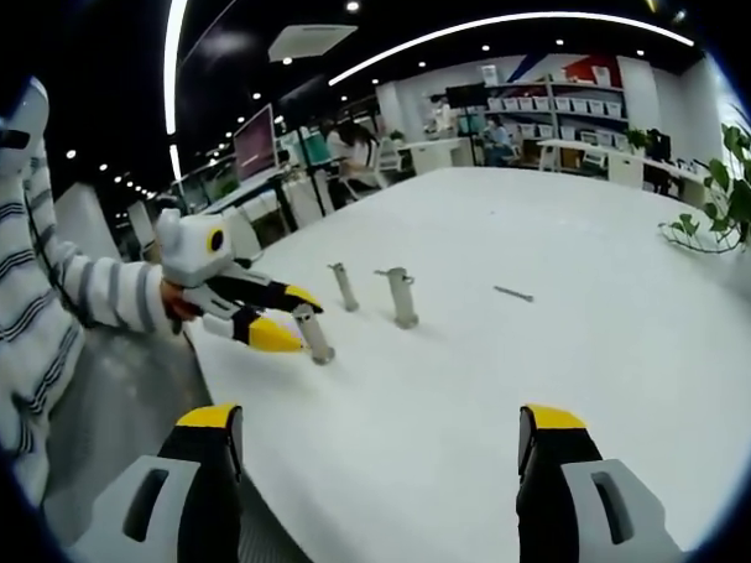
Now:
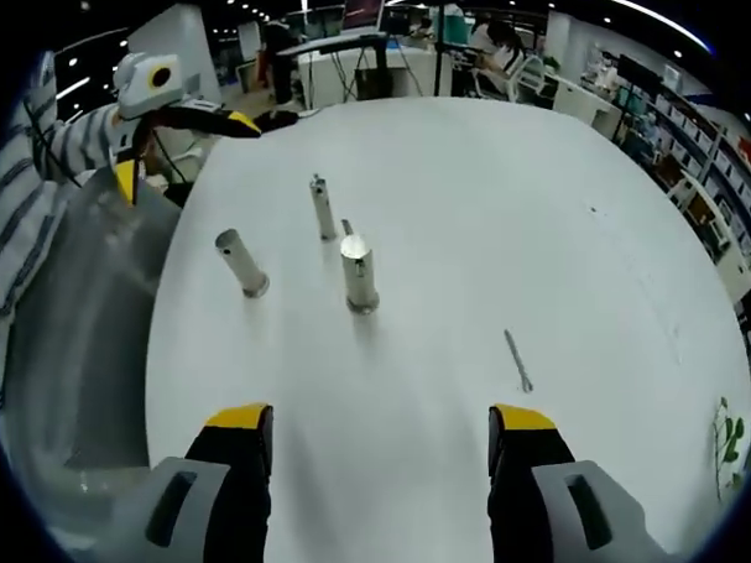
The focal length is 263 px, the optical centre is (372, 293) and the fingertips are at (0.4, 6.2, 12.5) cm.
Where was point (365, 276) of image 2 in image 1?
[410, 283]
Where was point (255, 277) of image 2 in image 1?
[323, 349]
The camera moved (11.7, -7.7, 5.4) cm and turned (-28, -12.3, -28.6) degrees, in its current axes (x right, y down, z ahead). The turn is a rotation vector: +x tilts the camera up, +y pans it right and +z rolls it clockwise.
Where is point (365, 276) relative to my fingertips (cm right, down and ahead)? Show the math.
Match in image 1: (410, 283)
Lens distortion: small
Corrected for the turn = (410, 283) rotated by (28, 12.3, 28.6) degrees = (515, 182)
Disparity in x = 515 - 365 = 150 px
Pixels from centre = 515 - 372 = 143 px
Depth = (focal length × move right - pixels from centre × move ahead) / disparity = (263 × 11.7 - 143 × 5.4) / 150 = (3077.1 - 772.2) / 150 = 2304.9 / 150 = 15.4 cm
Right of the camera = (x - centre x) × depth / focal length = (365 - 372) × 15.4 / 263 = -0.4 cm
Down from the camera = (y - centre y) × depth / focal length = (276 - 293) × 15.4 / 263 = -1.0 cm
Offset = (right, down, depth) - fingertips = (-0.4, -1.0, 15.4) - (0.4, 6.2, 12.5) = (-0.8, -7.2, 2.9) cm
Would closing now pinch that exact spot? no
